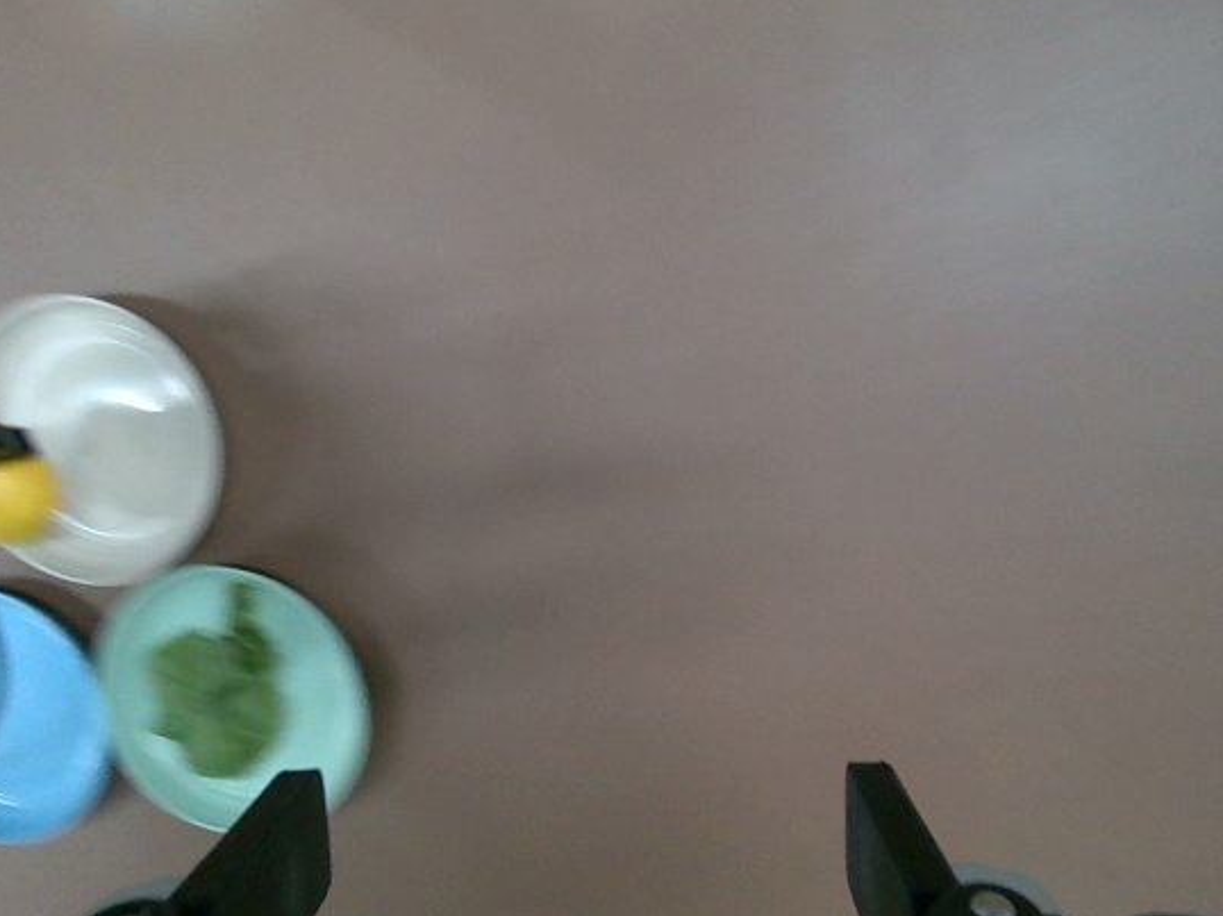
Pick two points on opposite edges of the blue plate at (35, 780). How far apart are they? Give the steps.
Actual size ≈ 18.8 cm
Edge pixels: (12, 596), (12, 842)
Size in the image = 842 - 596 = 246 px
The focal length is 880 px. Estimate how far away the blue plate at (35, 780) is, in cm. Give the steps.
Distance from the camera = focal length · actual size / size in the image = 880 · 18.8 / 246 = 67.3 cm
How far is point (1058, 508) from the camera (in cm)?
53.0
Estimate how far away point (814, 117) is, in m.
0.515
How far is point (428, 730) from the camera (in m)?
0.618
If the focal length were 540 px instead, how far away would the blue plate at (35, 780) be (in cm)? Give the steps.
Distance from the camera = focal length · actual size / size in the image = 540 · 18.8 / 246 = 41.3 cm
